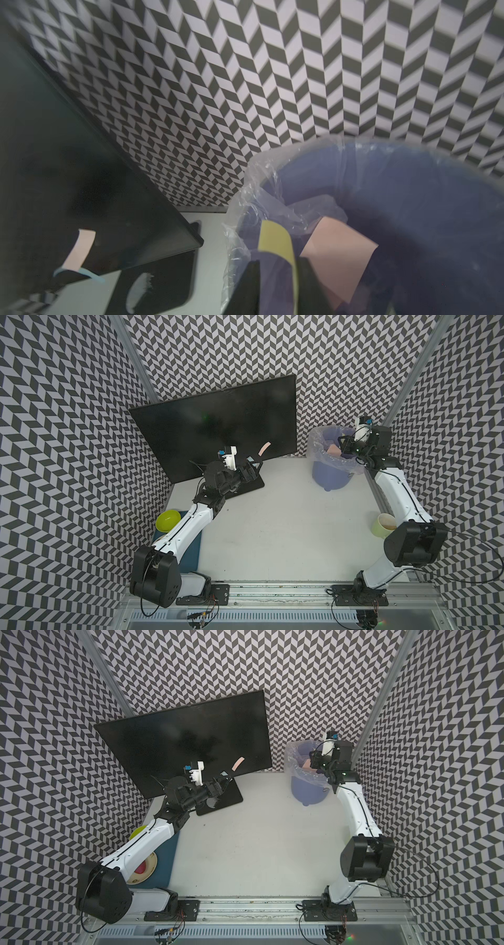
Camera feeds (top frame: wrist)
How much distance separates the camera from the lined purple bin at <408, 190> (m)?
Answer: 0.219 m
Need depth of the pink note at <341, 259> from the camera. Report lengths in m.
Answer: 0.222 m
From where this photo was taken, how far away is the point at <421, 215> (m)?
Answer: 0.221 m
